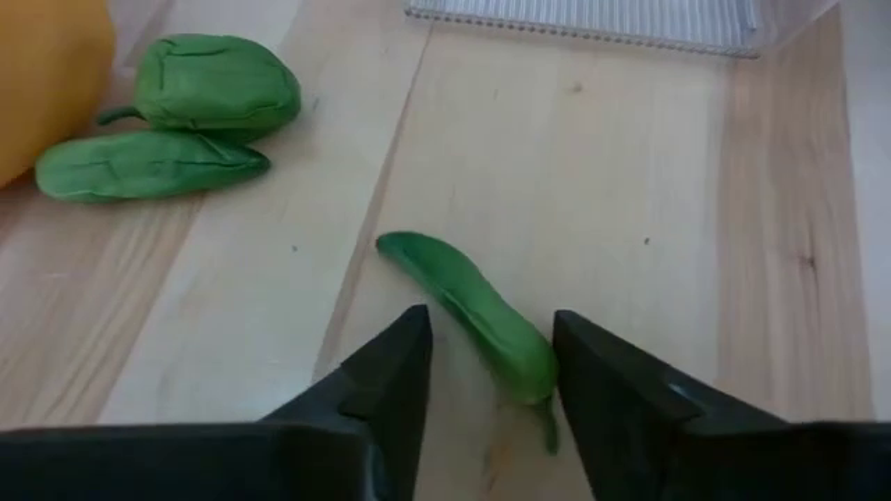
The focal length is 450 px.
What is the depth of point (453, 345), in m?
0.105
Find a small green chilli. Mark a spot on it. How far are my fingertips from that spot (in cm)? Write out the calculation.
Where the fingertips would meet: at (491, 333), depth ≈ 11.0 cm
Small green chilli: at (515, 348), depth ≈ 9.5 cm
Forward = object depth - fingertip depth = 9.5 - 11.0 = -1.5 cm
Right of the fingertips ≈ 0.4 cm
Down from the fingertips ≈ 0.1 cm
Distance = √(forward² + right² + down²) = √((-1.5)² + 0.4² + 0.1²) = 1.6 cm
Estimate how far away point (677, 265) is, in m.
0.114
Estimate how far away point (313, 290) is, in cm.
11.0
